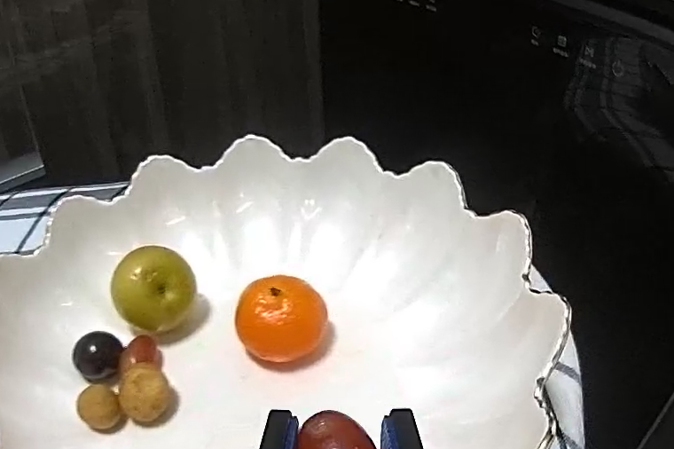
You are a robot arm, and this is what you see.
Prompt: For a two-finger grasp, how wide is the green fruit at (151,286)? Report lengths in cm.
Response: Approx. 4.7 cm.

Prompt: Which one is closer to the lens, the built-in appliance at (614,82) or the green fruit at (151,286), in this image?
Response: The green fruit.

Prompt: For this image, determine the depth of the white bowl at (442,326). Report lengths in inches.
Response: Approx. 10.9 in.

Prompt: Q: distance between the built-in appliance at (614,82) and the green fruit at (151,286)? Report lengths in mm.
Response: Approx. 353 mm.

